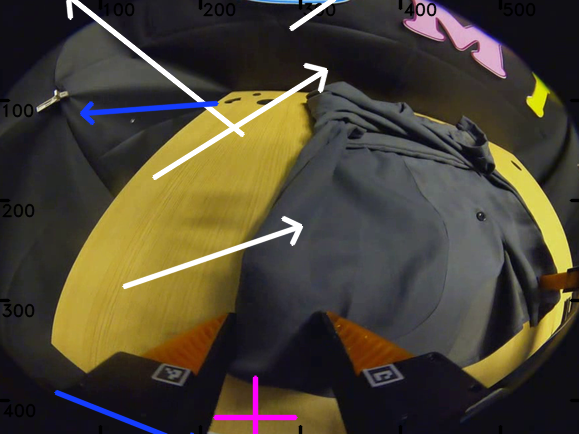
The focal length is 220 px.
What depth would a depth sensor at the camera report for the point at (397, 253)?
18.1cm.

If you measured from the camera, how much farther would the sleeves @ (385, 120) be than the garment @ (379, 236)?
12.2cm.

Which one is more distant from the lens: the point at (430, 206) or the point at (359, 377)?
The point at (430, 206).

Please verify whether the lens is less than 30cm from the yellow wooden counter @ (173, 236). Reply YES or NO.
YES.

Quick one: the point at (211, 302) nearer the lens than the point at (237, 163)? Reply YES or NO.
YES.

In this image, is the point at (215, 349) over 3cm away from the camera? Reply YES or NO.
YES.

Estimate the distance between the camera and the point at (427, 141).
30.9cm.

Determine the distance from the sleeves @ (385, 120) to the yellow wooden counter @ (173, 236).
38.6cm.

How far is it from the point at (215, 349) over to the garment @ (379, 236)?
17.6cm.

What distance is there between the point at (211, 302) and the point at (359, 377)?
13.6cm.

